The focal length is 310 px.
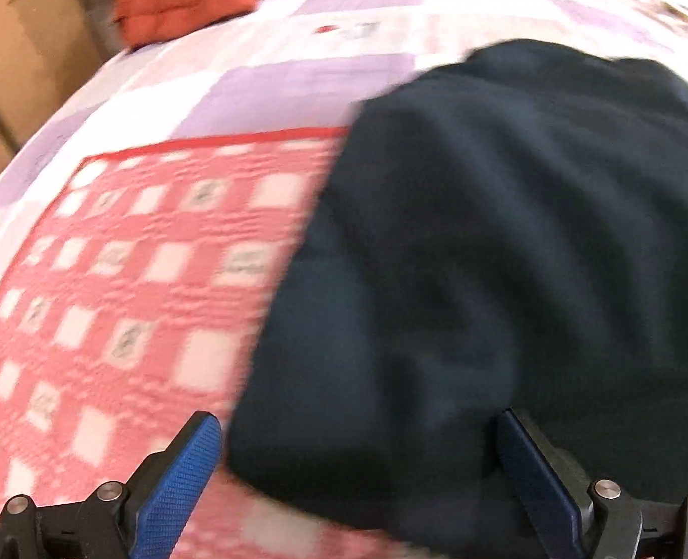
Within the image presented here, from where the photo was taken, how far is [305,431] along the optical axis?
0.115m

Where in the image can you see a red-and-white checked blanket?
(124,277)

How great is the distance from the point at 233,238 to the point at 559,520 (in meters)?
0.218

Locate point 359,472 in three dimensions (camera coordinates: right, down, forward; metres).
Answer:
(0.005, 0.074, 0.109)

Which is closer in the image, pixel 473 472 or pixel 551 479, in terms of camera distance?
pixel 551 479

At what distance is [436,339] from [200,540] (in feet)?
0.498

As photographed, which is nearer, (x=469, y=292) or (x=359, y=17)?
(x=469, y=292)

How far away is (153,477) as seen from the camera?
6.6 cm

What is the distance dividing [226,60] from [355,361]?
46.9 cm

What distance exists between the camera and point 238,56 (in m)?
0.376

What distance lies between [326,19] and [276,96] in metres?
0.256

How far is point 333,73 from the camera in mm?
307

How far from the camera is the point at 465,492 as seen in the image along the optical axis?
98 mm

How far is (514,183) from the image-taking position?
13.5cm

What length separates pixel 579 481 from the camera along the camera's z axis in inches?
2.26

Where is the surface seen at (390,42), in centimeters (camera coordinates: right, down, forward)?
(5.5, -30.2, 33.2)

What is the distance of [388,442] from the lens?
110mm

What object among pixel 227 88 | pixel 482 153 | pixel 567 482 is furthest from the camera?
pixel 227 88
